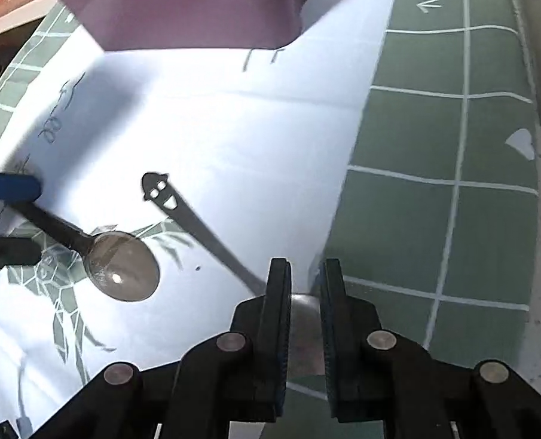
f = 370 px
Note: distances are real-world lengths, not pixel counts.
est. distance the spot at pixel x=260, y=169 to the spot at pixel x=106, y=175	0.097 meters.
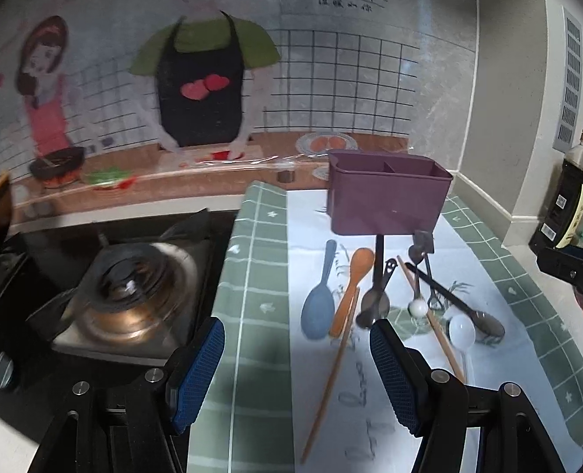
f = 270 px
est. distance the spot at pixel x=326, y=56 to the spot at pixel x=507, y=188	0.401 meters.
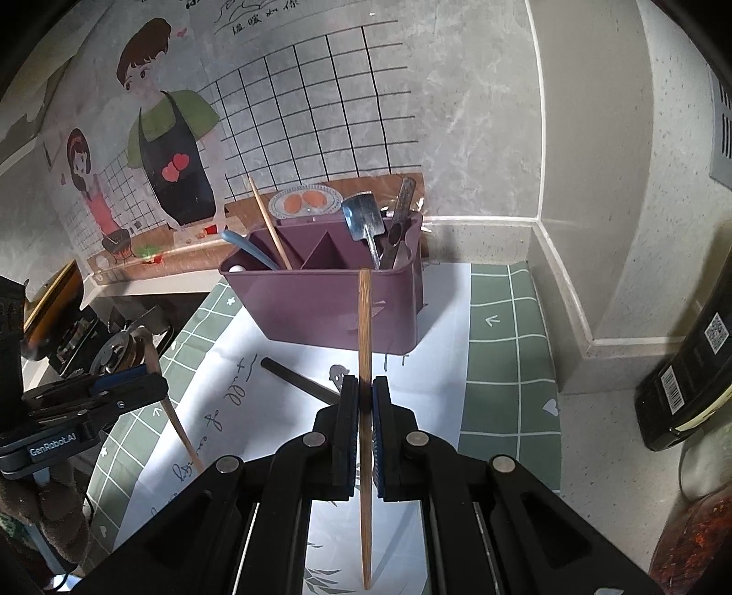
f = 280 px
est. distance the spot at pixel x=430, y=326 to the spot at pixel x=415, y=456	0.226 meters.
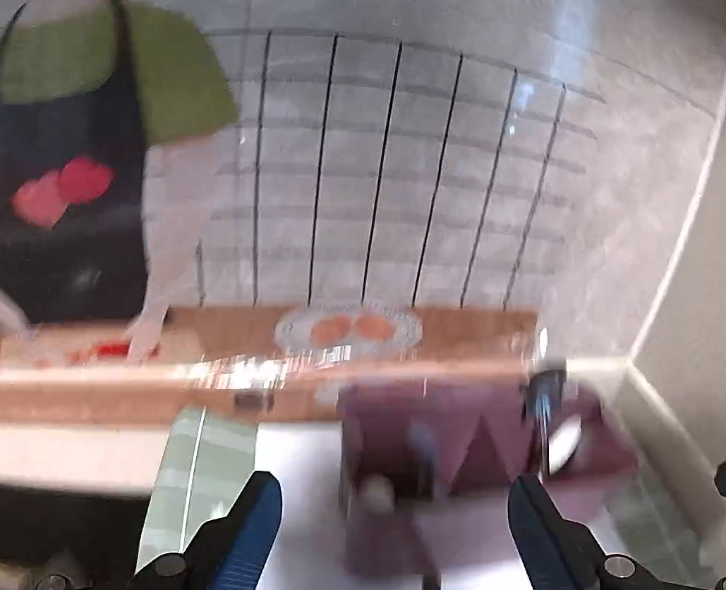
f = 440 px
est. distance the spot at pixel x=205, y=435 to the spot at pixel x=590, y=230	0.361 meters.
